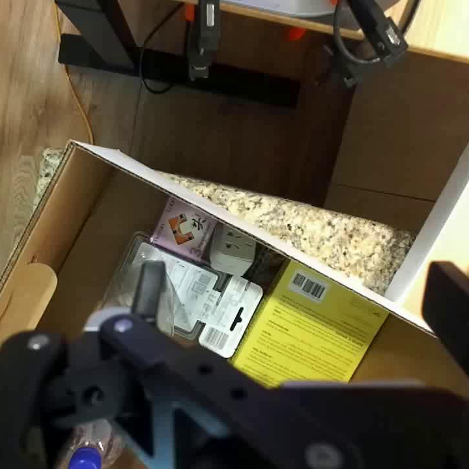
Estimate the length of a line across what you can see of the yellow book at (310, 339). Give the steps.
Real size: about 14.3 cm
Edges: (258, 310), (357, 365)
Size in pixels = sqrt((357 - 258)^2 + (365 - 310)^2) = 113 px
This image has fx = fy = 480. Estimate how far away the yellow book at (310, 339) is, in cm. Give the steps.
Depth = focal length * real size / size in pixels = 480 * 14.3 / 113 = 60.7 cm
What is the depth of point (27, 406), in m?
0.088
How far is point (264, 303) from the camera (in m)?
0.586
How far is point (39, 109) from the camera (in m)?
1.405
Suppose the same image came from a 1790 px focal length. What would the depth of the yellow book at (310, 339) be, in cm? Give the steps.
Depth = focal length * real size / size in pixels = 1790 * 14.3 / 113 = 226.5 cm
